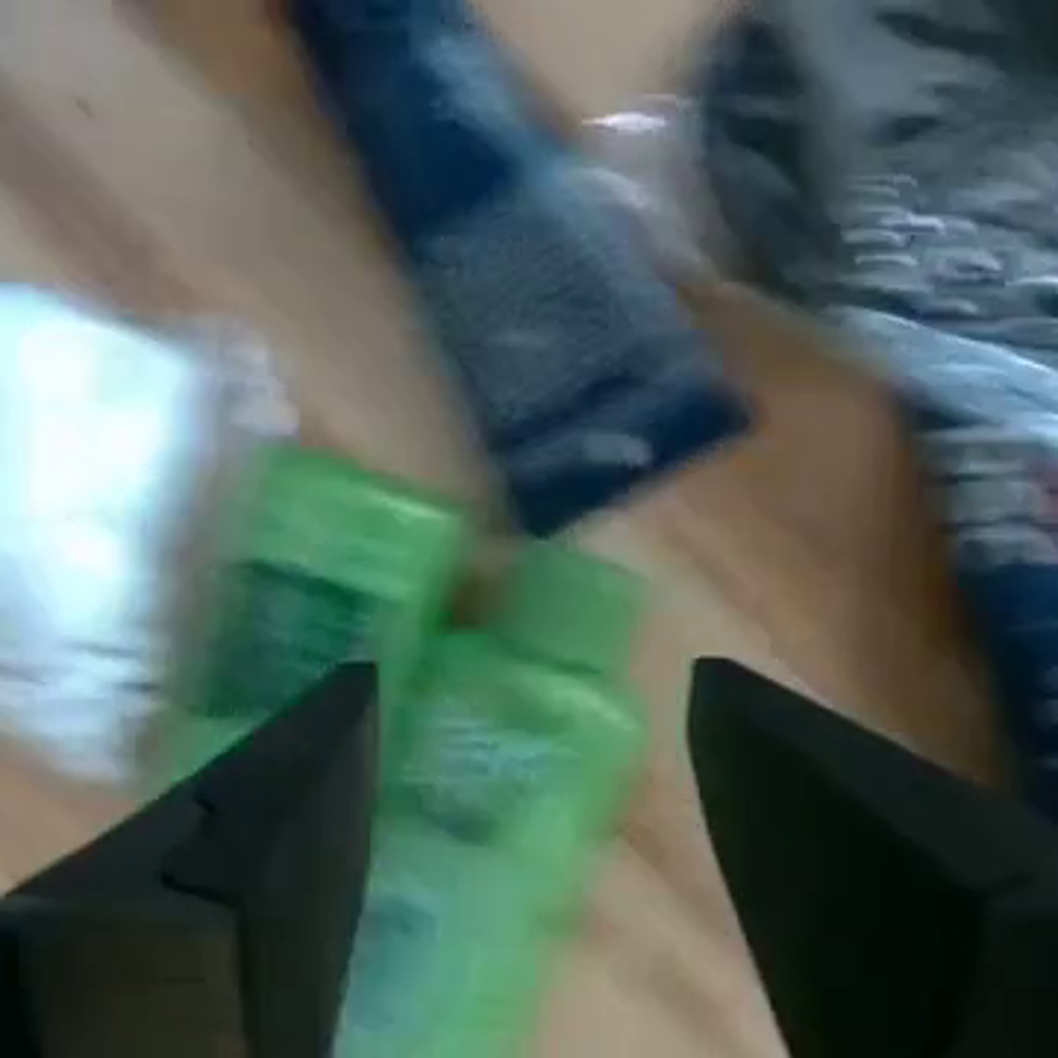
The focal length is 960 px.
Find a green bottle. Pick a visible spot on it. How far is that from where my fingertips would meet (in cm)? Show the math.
Where the fingertips would meet: pixel (552, 692), depth ≈ 10.9 cm
Green bottle: pixel (345, 548), depth ≈ 15.8 cm
Ahead = object depth - fingertip depth = 15.8 - 10.9 = 4.9 cm
Right of the fingertips ≈ -2.9 cm
Down from the fingertips ≈ -1.6 cm
Distance = sqrt(ahead^2 + right^2 + down^2) = sqrt(4.9^2 + (-2.9)^2 + (-1.6)^2) = 5.9 cm
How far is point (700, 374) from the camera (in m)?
0.163
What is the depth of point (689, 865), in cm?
17.1
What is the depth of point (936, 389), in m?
0.150
